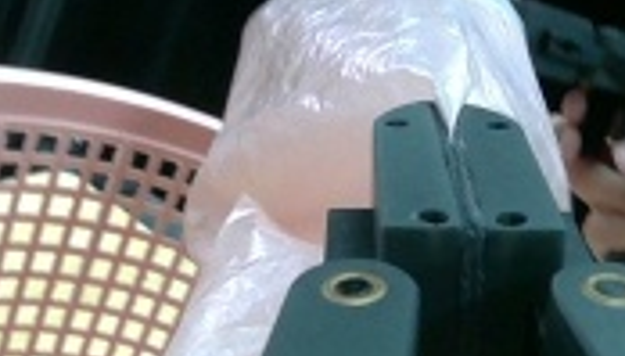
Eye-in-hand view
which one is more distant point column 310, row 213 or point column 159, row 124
point column 159, row 124

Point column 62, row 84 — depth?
29.1 cm

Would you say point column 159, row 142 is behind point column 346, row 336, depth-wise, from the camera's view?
yes

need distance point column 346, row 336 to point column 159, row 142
24.9 cm

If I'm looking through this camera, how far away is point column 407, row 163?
10.1 cm

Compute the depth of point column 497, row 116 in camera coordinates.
12.0 cm

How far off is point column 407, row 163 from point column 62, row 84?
21.8 cm

